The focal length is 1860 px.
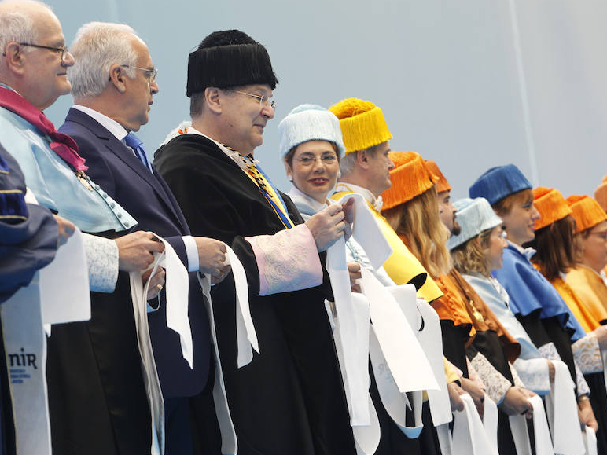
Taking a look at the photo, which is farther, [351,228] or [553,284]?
[553,284]

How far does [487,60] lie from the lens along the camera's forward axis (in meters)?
15.9

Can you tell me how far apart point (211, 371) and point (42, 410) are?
1585mm

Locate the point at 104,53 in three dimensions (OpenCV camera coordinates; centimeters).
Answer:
(-63, -55, 590)

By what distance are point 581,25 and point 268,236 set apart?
12603 millimetres

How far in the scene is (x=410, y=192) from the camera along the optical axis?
8.88 m

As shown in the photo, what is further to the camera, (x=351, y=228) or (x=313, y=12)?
(x=313, y=12)

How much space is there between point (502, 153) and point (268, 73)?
927 cm

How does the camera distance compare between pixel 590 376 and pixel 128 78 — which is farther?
pixel 590 376

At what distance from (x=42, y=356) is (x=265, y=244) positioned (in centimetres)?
204

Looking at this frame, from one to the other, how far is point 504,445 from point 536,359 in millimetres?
537

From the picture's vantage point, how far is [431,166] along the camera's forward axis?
9.56 meters

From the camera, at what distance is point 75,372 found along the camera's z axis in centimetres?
494

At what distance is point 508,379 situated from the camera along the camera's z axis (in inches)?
362

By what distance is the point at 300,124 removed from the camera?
7.75m

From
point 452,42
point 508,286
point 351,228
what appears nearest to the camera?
point 351,228

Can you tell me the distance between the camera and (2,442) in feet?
13.4

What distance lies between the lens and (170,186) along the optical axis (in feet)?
20.9

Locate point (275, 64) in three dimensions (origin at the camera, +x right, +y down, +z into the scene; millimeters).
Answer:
(-180, -1052, 11957)

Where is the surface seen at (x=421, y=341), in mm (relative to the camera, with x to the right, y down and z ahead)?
(479, 464, 7578)

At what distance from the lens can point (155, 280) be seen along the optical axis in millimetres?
5124

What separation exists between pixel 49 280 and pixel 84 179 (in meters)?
0.97

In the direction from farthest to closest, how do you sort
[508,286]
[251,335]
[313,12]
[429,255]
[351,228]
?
[313,12] > [508,286] > [429,255] > [351,228] > [251,335]
